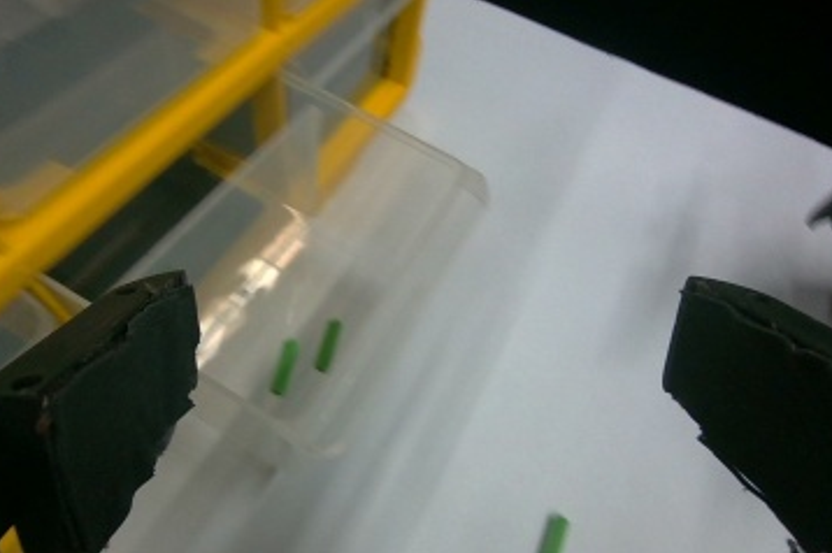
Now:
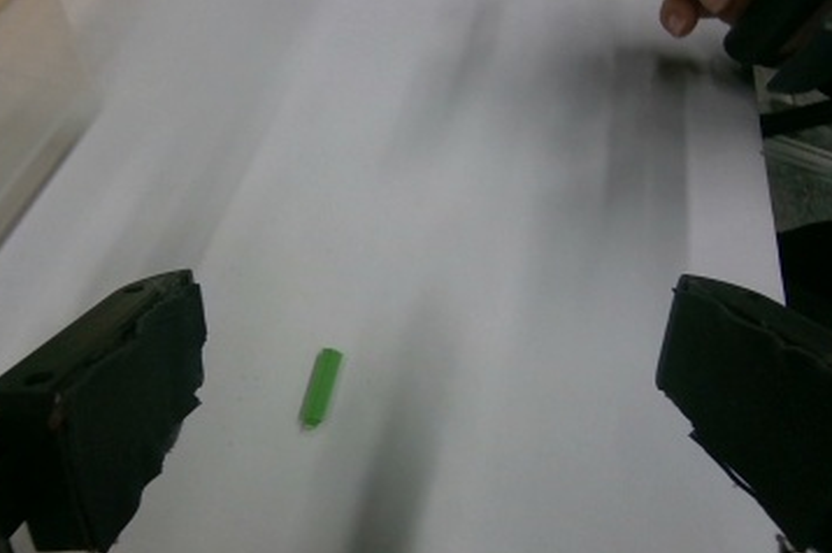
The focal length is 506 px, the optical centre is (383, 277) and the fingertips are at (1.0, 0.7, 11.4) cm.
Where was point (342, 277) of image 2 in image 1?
[568, 455]
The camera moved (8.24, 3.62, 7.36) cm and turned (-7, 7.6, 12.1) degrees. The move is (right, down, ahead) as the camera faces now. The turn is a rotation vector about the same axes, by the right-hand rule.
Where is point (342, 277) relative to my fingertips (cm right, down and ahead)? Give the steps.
In image 1: (568, 455)
Lens distortion: small
With the camera's turn undone = (568, 455) rotated by (7, -7.6, -12.1) degrees = (515, 350)
Shift in x = 515 - 342 = 173 px
Pixels from centre = 515 - 383 = 132 px
Depth = (focal length × move right - pixels from centre × move ahead) / shift = (506 × 8.24 - 132 × 7.36) / 173 = (4169.44 - 971.52) / 173 = 3197.92 / 173 = 18.5 cm
Right of the camera = (x - centre x) × depth / focal length = (342 - 383) × 18.5 / 506 = -1.5 cm
Down from the camera = (y - centre y) × depth / focal length = (277 - 277) × 18.5 / 506 = 0.0 cm
From the fingertips = (right, down, depth) - fingertips = (-1.5, 0.0, 18.5) - (1.0, 0.7, 11.4) = (-2.5, -0.7, 7.1) cm
If I closed now, would that point be between the fingertips? no
